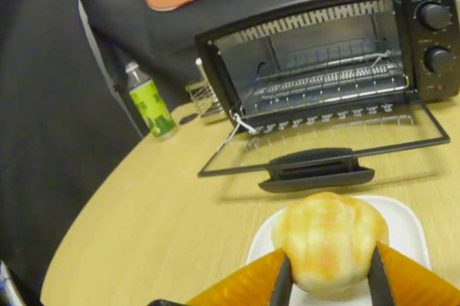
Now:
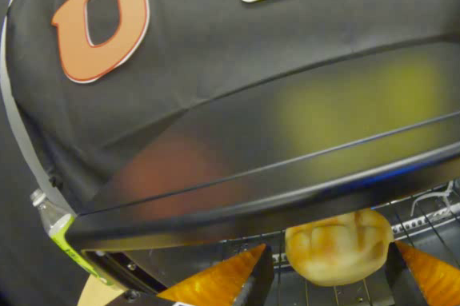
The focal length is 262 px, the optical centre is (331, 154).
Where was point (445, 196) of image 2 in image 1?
[385, 57]
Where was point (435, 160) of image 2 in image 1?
out of view
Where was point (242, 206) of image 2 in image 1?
[276, 9]
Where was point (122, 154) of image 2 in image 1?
[188, 58]
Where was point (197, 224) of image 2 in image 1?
[262, 14]
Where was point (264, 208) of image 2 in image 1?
[281, 8]
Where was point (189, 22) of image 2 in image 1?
out of view
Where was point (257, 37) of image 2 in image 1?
out of view
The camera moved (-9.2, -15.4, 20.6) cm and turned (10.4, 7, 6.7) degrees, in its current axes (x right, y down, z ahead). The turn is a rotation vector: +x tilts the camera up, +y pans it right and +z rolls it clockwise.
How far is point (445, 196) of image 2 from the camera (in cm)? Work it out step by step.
Match in image 1: (385, 57)
Lens distortion: too large to triangulate
Depth by eye: about 23.8 cm
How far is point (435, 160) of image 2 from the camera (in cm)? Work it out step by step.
Match in image 1: out of view, so can't triangulate
Depth by eye: about 7.1 cm
